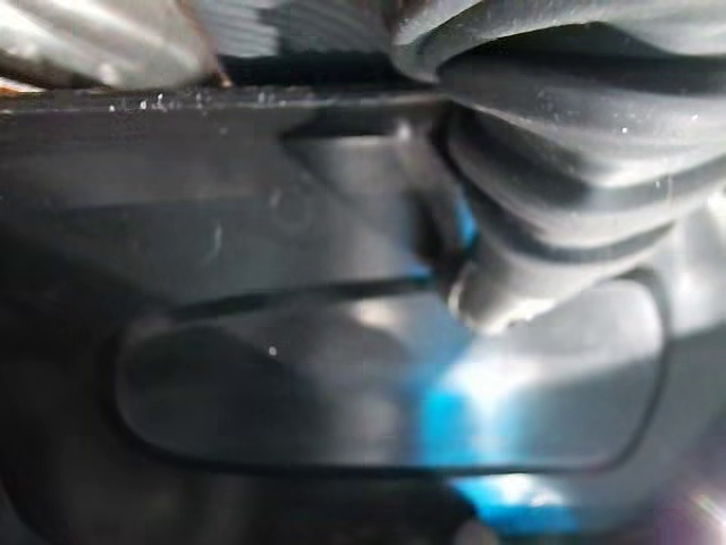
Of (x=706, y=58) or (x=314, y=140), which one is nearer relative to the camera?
(x=706, y=58)

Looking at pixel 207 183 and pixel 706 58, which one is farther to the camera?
pixel 207 183

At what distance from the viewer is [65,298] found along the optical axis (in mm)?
117

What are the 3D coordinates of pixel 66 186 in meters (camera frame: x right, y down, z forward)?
(-0.090, -0.028, 0.101)

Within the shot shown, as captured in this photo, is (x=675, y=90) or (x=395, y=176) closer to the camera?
(x=675, y=90)

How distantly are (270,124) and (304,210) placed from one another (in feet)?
0.091

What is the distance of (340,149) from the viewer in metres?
0.104

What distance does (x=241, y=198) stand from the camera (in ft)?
0.364

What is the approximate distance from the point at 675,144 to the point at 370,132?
70 mm

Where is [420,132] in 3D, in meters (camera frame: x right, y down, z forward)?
(0.013, -0.043, 0.098)

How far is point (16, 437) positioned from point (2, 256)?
0.061 metres

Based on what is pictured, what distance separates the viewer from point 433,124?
0.312 ft

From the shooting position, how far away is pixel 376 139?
10.2cm

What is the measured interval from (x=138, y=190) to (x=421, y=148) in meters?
0.087

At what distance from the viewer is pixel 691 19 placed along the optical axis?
6.4 cm

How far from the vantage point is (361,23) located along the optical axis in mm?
80

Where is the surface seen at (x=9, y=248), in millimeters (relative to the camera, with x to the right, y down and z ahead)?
(-110, -10, 103)

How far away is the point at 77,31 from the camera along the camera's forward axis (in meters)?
0.090

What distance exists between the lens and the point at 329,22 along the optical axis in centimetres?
7.9

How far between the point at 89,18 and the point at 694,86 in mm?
195

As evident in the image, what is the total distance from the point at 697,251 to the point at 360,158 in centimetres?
13.1
